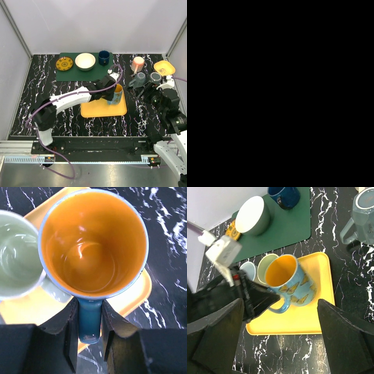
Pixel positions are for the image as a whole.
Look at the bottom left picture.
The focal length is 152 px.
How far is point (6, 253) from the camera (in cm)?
22.3
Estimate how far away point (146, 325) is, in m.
0.289
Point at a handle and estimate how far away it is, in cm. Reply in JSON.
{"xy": [89, 317], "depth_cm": 13.3}
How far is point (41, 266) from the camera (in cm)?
23.6
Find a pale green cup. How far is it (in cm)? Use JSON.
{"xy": [5, 253], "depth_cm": 22.1}
